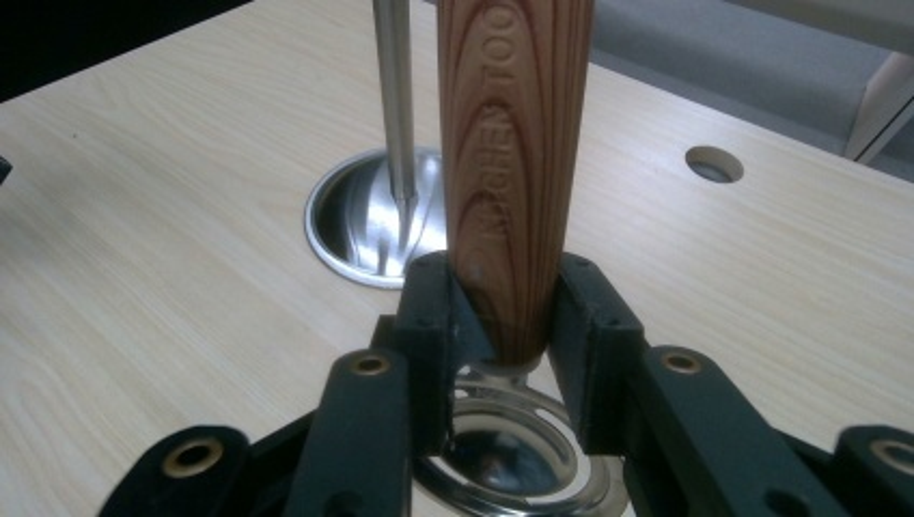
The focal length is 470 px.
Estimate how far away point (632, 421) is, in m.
0.075
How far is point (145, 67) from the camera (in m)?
0.462
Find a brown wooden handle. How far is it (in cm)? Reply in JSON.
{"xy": [511, 162], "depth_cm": 7.9}
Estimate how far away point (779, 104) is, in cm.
173.3
